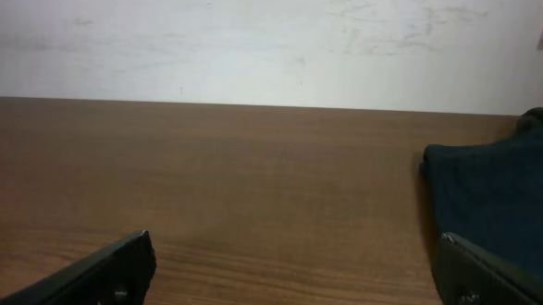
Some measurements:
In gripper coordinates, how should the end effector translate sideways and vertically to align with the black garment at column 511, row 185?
Move 26.2 cm right and 13.1 cm down.
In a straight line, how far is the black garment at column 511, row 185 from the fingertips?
Around 37.5 cm to the black garment.
